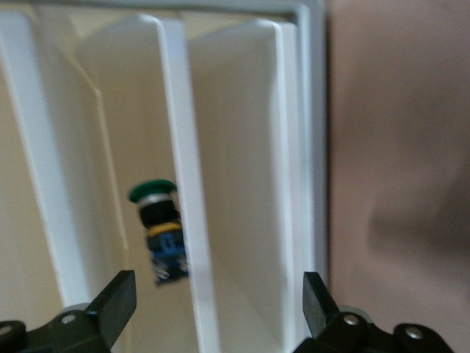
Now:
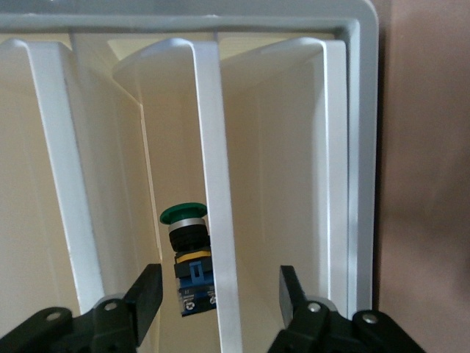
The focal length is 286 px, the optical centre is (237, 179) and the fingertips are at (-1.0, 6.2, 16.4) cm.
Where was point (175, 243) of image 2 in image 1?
[146, 218]
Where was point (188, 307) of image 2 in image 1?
[162, 276]
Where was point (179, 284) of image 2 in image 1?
[151, 255]
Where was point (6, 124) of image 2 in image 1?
out of view
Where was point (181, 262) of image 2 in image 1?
[151, 234]
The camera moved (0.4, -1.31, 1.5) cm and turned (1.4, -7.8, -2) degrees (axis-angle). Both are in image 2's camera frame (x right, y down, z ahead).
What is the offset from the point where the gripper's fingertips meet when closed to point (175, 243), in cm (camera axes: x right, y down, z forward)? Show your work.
Match in image 1: (146, 218)
Lens distortion: small
Corrected for the turn = (146, 218) rotated by (-1.4, 7.8, 2) degrees = (186, 221)
Disparity in y = 221 − 243 = -22 px
Pixels from centre = 221 − 179 = 42 px
Depth = (focal length × move down − pixels from centre × move ahead) ÷ disparity = (286 × (-1.31) − 42 × 1.5) ÷ (-22) = (-374.66 − 63) ÷ (-22) = -437.66 ÷ (-22) = 19.9 cm
Right of the camera = (x − centre x) × depth ÷ focal length = (175 − 237) × 19.9 ÷ 286 = -4.3 cm
Down from the camera = (y − centre y) × depth ÷ focal length = (243 − 179) × 19.9 ÷ 286 = 4.5 cm
Offset = (right, down, depth) − fingertips = (-4.3, 4.5, 19.9) − (-1.0, 6.2, 16.4) = (-3.3, -1.7, 3.5) cm
Would the fingertips close on that exact spot? no
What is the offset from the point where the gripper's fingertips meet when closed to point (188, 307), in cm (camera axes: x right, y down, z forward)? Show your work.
Match in image 1: (162, 276)
Lens distortion: small
Corrected for the turn = (162, 276) rotated by (-1.4, 7.8, 2) degrees = (199, 279)
Disparity in y = 279 − 307 = -28 px
Pixels from centre = 279 − 179 = 100 px
Depth = (focal length × move down − pixels from centre × move ahead) ÷ disparity = (286 × (-1.31) − 100 × 1.5) ÷ (-28) = (-374.66 − 150) ÷ (-28) = -524.66 ÷ (-28) = 18.7 cm
Right of the camera = (x − centre x) × depth ÷ focal length = (188 − 237) × 18.7 ÷ 286 = -3.2 cm
Down from the camera = (y − centre y) × depth ÷ focal length = (307 − 179) × 18.7 ÷ 286 = 8.4 cm
Offset = (right, down, depth) − fingertips = (-3.2, 8.4, 18.7) − (-1.0, 6.2, 16.4) = (-2.2, 2.2, 2.3) cm
Would the fingertips close on that exact spot? no
